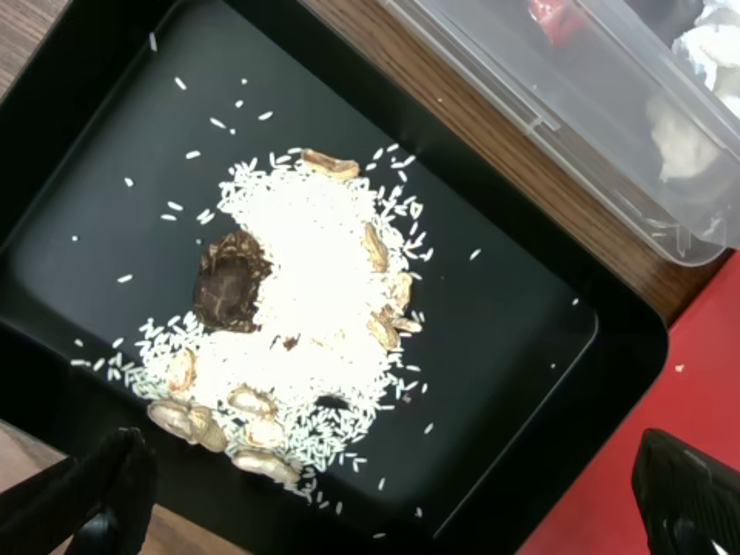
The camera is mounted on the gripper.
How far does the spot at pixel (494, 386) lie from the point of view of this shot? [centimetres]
25.2

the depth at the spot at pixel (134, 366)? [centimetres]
22.9

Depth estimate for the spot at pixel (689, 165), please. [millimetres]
200

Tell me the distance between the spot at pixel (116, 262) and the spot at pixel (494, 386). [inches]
7.3

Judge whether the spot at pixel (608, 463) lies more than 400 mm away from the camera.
nope

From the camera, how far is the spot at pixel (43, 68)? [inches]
6.9

